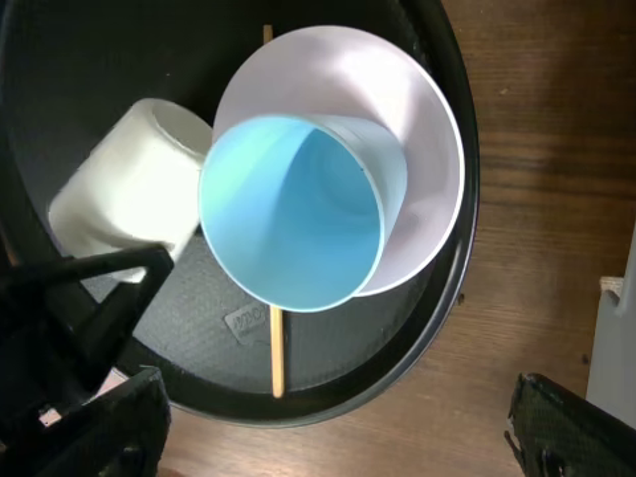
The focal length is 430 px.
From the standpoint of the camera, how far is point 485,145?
20.7 centimetres

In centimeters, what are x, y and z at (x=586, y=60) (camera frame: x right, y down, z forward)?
(11.7, -7.8, 18.0)

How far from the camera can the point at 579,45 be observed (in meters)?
0.18

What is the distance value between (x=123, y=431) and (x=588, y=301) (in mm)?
220

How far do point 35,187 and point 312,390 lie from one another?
10.44 inches

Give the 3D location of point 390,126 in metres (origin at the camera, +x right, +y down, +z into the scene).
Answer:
(0.032, -0.049, 0.188)

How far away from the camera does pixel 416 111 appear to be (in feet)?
0.58

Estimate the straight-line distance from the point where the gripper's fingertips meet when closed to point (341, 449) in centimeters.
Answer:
25.4

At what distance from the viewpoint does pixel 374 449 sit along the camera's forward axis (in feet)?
1.00

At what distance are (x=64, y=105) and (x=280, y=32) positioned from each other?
176 millimetres

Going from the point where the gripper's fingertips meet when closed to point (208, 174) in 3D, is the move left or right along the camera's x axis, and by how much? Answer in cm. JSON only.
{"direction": "left", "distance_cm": 4.6}

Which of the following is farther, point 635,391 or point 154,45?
point 154,45

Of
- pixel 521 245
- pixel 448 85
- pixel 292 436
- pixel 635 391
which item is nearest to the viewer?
pixel 635 391

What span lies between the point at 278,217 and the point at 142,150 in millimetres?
76

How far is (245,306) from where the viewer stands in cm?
30.2

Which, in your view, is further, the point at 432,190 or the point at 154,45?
the point at 154,45

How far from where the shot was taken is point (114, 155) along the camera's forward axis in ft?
0.71

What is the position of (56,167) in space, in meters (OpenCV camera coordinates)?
(-0.195, -0.053, 0.330)

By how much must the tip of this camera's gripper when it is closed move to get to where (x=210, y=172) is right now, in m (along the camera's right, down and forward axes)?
(-0.046, -0.060, 0.071)

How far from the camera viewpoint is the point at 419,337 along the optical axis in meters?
0.24

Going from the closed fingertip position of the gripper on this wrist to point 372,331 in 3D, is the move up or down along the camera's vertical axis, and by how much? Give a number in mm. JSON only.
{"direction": "down", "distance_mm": 24}

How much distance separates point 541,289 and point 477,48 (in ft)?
0.41

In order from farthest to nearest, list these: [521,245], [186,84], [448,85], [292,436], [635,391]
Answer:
[292,436], [186,84], [521,245], [448,85], [635,391]

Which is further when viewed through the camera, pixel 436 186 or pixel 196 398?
pixel 196 398

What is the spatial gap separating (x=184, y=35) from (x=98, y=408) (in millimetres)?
232

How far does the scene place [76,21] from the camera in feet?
0.91

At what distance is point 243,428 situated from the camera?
0.35 m
